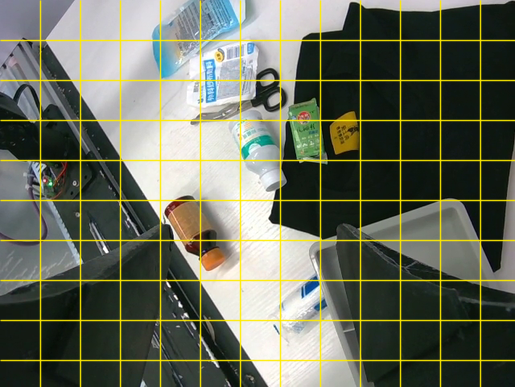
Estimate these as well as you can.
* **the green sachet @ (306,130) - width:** 3.3cm
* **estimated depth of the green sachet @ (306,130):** 35.8cm
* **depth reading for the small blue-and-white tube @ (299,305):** 34.4cm
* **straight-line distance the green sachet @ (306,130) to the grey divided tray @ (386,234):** 14.2cm
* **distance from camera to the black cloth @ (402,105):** 33.1cm
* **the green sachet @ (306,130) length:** 7.0cm
